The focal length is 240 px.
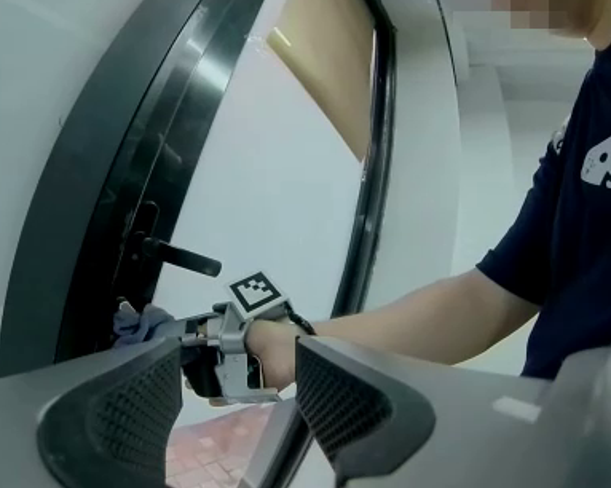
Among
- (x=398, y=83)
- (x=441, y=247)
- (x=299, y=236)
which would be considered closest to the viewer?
(x=299, y=236)

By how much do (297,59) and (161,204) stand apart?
1.579 feet

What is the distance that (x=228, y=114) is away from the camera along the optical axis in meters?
0.372

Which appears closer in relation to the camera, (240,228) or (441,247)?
(240,228)

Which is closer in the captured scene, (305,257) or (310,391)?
(310,391)

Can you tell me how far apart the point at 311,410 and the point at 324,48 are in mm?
807

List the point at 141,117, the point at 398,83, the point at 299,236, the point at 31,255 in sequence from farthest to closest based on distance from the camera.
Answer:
the point at 398,83 → the point at 299,236 → the point at 141,117 → the point at 31,255

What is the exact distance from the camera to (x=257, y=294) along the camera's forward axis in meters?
0.314

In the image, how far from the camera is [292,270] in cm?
61.0

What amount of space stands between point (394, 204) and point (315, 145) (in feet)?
1.714

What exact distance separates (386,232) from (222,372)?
868mm

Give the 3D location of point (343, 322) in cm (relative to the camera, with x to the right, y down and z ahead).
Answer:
(5.2, 10.1, 31.5)

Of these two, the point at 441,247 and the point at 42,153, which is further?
the point at 441,247

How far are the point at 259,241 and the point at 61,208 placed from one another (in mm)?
365

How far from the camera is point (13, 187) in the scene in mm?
118

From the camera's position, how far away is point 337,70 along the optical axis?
2.189 ft

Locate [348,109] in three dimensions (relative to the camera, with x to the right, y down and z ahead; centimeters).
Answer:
(15.9, -43.5, 74.7)

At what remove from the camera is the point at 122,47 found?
0.161 metres

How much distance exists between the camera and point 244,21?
0.350 m

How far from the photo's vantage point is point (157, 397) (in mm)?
63

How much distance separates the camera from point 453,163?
94.6cm

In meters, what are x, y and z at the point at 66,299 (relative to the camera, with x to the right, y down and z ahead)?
(-0.236, 0.063, 0.164)

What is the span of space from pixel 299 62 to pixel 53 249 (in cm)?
61.7
